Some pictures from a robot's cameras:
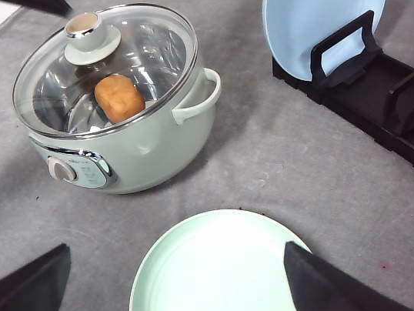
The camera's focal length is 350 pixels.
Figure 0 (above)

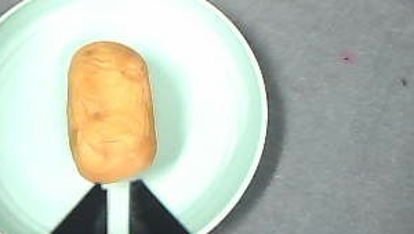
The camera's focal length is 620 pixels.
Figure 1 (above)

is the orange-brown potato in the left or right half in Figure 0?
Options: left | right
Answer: left
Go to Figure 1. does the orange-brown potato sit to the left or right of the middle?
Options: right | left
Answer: left
